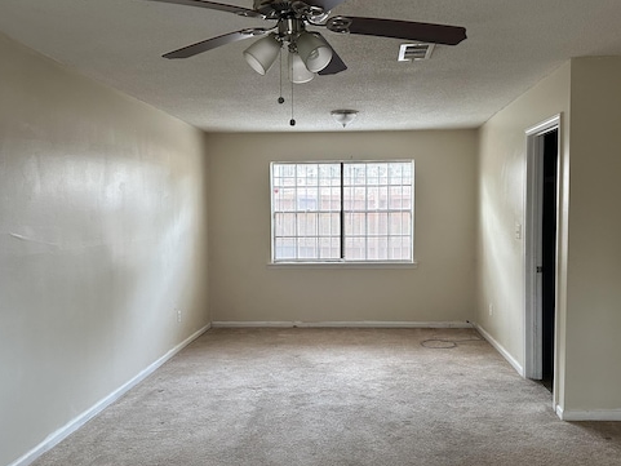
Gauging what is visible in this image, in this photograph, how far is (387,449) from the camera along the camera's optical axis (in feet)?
9.91

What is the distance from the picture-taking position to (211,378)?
449 centimetres

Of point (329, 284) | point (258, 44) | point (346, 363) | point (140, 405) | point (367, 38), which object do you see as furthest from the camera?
point (329, 284)

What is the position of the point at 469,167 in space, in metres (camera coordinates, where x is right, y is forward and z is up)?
(1.87, 6.16, 0.77)

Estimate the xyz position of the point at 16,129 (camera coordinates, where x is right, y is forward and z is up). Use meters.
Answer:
(-1.59, 3.00, 0.56)

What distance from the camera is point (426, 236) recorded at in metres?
6.27

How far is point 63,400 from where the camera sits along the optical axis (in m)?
3.38

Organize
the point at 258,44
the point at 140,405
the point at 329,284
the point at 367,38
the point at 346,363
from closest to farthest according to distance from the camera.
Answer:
the point at 258,44, the point at 367,38, the point at 140,405, the point at 346,363, the point at 329,284

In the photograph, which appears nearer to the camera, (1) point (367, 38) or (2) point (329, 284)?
(1) point (367, 38)

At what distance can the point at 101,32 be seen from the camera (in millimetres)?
2899

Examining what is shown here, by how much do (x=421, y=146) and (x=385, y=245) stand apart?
1261mm

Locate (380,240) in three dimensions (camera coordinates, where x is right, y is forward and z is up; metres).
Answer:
(0.86, 6.43, -0.10)

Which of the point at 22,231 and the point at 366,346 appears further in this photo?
the point at 366,346

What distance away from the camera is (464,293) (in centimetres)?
624

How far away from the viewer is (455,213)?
6216 mm

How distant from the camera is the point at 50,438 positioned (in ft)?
10.6

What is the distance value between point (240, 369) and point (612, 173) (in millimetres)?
3333

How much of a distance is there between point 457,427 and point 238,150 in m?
4.26

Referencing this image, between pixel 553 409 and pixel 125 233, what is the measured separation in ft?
11.3

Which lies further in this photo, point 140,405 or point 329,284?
point 329,284

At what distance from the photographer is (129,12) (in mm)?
2593

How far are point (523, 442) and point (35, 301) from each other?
297 cm

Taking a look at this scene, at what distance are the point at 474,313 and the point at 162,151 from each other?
391 cm
